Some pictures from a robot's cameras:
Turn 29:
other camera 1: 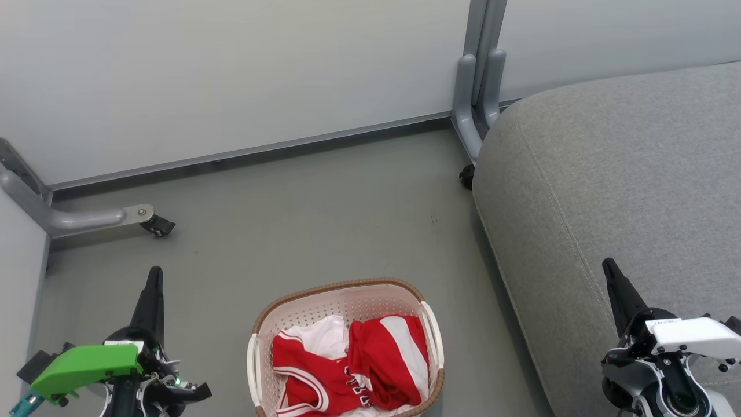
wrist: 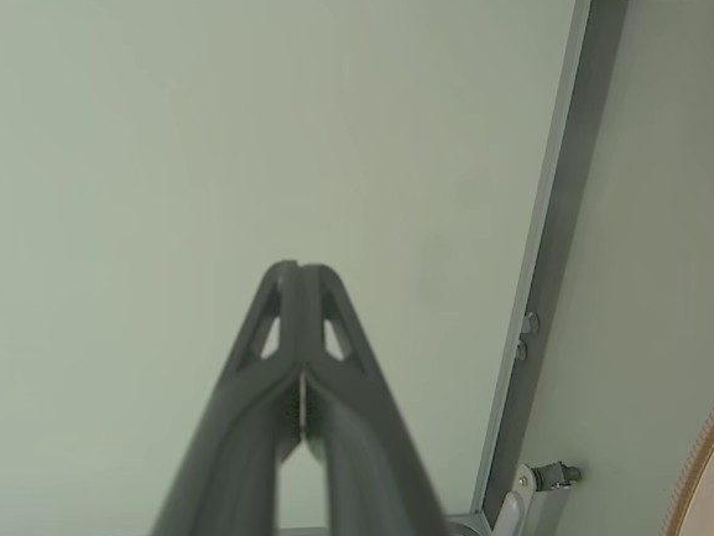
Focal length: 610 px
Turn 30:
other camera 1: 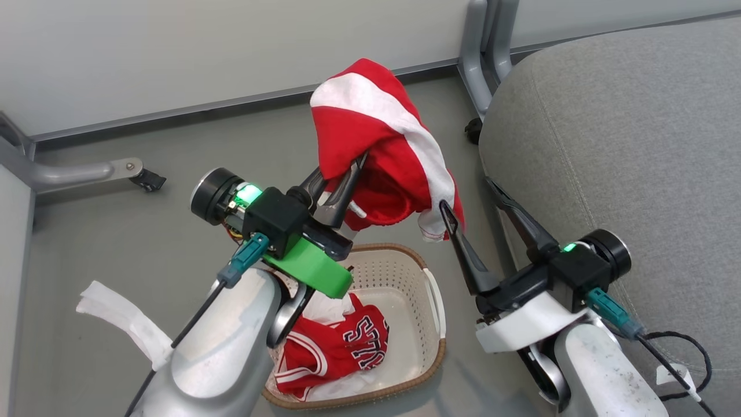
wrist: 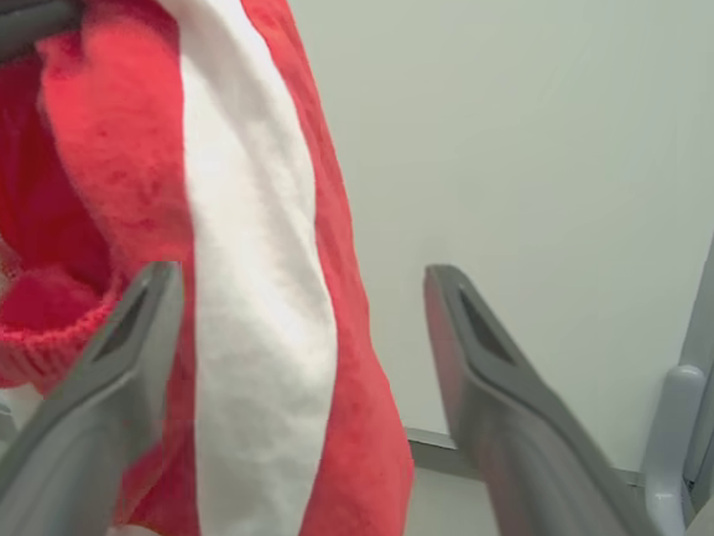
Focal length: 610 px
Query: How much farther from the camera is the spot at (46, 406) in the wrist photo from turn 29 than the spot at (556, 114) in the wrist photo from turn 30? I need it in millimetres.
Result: 212
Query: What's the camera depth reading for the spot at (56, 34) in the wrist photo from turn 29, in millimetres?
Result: 639
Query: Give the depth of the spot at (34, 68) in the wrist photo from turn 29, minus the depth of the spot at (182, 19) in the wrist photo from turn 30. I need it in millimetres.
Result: 519
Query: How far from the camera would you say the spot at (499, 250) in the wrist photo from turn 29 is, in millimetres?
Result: 879
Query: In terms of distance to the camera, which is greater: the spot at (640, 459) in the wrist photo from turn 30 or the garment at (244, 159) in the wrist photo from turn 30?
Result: spot at (640, 459) in the wrist photo from turn 30
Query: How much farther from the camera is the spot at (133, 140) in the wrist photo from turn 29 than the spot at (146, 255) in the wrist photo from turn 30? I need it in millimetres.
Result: 586
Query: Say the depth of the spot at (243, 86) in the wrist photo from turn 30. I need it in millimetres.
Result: 133
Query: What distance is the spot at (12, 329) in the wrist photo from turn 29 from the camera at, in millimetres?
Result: 795
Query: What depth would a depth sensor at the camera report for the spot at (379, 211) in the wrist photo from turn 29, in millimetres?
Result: 817
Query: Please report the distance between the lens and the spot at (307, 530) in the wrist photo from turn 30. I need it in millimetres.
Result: 147
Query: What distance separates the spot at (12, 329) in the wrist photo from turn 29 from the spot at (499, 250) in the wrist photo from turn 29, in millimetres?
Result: 687
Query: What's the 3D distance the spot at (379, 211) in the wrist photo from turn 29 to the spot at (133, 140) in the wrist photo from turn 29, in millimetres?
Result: 331
